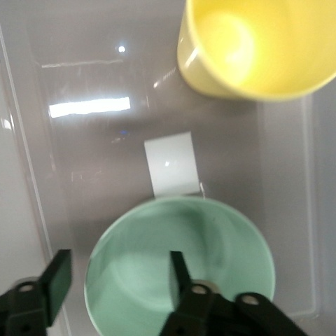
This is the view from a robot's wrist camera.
**Question:** find the forward offset of the bowl at (219, 259) from the fingertips along the gripper's pointing direction
**Answer:** Looking down the gripper's axis, the fingertips are behind the bowl at (219, 259) by 47 mm.

**Question:** To center the gripper on the cup at (262, 41), go left or right?
**Answer:** The lateral correction needed for the cup at (262, 41) is to the right.

**Question:** Gripper-frame vertical error to the cup at (262, 41)?
**Answer:** The up/down move of the end effector in its own frame that lines it up with the cup at (262, 41) is 147 mm up.

